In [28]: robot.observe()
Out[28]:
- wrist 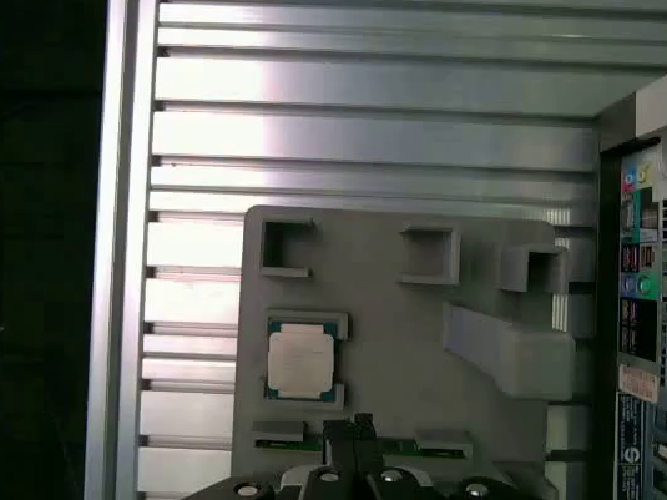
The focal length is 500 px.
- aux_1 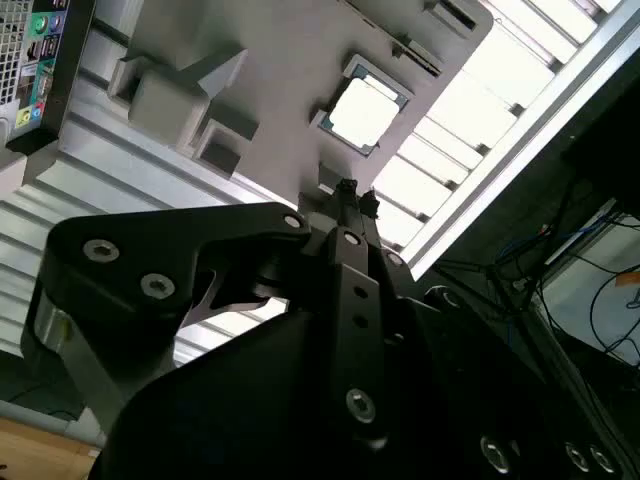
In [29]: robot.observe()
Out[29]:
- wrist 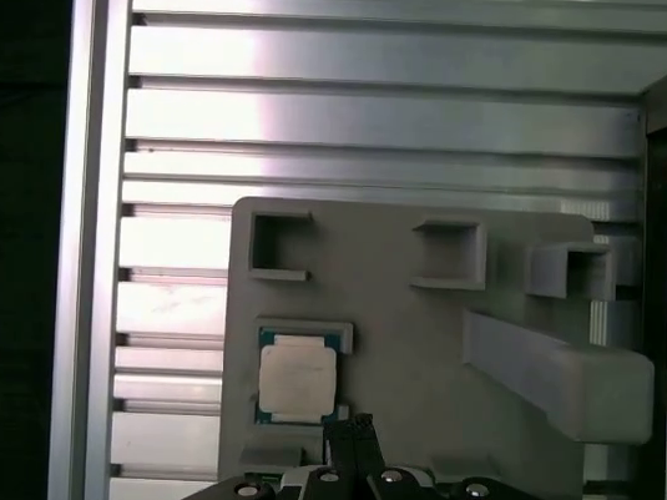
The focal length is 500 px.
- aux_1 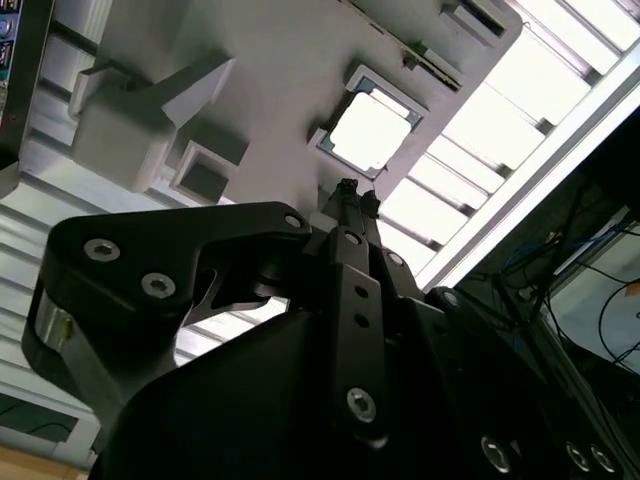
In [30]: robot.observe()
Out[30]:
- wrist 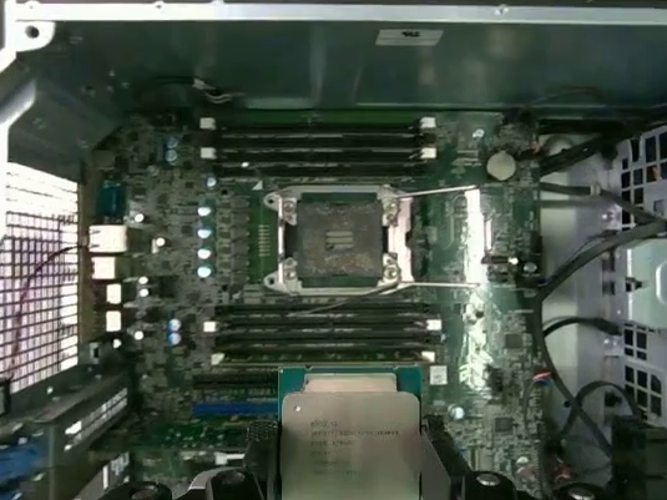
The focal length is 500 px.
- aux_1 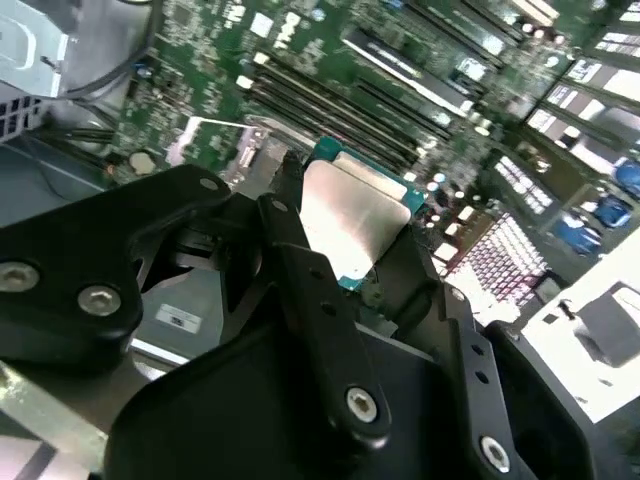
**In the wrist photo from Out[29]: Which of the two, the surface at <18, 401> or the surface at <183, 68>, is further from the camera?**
The surface at <18, 401>.

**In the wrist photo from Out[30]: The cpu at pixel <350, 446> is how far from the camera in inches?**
6.0 inches.

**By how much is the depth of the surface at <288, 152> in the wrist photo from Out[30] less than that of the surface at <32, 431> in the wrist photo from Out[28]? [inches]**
32.4 inches.

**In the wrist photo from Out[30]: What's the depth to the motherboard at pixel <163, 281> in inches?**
13.3 inches.

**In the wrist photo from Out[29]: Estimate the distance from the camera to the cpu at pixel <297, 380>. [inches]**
11.0 inches.

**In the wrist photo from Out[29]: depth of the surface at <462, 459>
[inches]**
11.6 inches.

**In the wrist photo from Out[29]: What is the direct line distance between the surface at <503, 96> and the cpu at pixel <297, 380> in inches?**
8.4 inches.

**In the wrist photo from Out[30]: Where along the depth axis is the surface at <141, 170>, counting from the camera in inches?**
13.3 inches.

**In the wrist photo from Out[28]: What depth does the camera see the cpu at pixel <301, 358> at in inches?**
12.9 inches.

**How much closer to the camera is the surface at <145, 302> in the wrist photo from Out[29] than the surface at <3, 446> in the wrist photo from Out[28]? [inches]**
34.0 inches.

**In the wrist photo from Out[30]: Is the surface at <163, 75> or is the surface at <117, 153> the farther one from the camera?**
The surface at <117, 153>.

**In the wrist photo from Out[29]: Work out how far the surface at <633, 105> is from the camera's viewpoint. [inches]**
12.2 inches.

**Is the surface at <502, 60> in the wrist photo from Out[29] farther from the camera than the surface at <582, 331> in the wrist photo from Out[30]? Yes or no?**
No.

